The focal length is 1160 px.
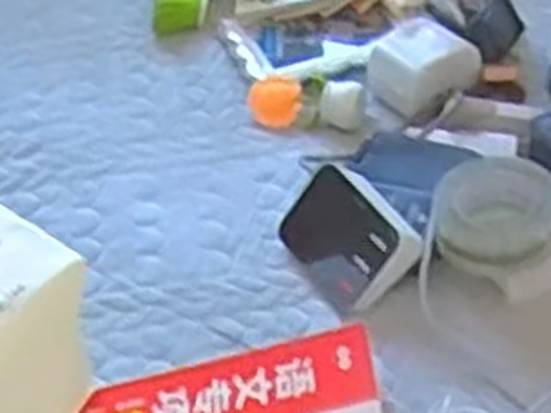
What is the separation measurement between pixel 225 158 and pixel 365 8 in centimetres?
30.2

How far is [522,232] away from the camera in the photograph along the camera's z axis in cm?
108.0

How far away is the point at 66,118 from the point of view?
1.360 m

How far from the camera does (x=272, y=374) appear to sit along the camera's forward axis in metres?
1.008

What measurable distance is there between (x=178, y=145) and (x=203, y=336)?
0.925 feet

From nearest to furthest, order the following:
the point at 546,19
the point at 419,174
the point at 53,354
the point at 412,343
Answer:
1. the point at 53,354
2. the point at 412,343
3. the point at 419,174
4. the point at 546,19

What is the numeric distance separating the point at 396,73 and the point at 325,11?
0.636 feet

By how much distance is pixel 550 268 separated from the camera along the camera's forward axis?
1118 mm

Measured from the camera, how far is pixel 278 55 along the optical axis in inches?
55.81

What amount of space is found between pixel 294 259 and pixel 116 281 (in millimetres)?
180

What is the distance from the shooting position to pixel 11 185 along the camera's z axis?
4.173 ft

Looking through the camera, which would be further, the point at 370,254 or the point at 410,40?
the point at 410,40

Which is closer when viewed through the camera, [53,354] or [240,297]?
[53,354]

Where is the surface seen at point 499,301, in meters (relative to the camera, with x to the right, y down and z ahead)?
(0.213, 0.091, 1.098)

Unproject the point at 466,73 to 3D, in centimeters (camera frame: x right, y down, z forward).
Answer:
(21.7, -15.1, 131.0)

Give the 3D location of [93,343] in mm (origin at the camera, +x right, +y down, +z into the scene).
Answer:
(-174, 131, 1112)

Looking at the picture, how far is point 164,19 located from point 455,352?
61.9cm

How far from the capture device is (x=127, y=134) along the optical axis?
1.337 m

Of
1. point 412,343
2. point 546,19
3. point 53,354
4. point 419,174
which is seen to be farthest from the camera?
point 546,19

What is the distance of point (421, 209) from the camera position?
1176mm

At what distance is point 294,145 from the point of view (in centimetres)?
129.4

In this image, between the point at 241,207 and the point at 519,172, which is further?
the point at 241,207

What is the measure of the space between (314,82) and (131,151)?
0.222 meters
